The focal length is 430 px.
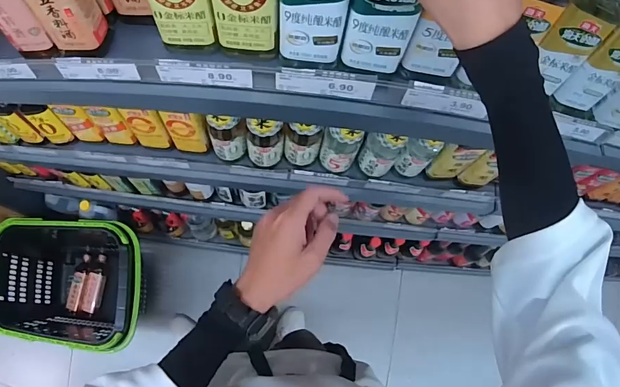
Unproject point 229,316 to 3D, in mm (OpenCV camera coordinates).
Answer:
(-75, 120, 394)

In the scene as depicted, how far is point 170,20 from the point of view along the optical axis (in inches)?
14.96

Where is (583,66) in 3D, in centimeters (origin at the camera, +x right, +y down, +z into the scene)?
(30.7, -13.2, 37.9)

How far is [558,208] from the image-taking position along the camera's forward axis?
29.9cm

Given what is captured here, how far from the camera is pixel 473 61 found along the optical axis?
254mm

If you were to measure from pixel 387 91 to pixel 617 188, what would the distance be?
23.95 inches

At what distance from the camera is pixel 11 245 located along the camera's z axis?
110.0 centimetres

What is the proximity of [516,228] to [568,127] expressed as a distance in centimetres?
21.8

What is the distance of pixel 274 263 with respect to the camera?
0.413 m

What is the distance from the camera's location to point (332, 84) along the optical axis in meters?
0.421

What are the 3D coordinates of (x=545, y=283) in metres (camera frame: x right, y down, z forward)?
(0.204, 0.075, 0.315)

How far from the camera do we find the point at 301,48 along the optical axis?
1.336 feet

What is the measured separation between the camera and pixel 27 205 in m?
1.084

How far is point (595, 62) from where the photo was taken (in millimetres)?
364
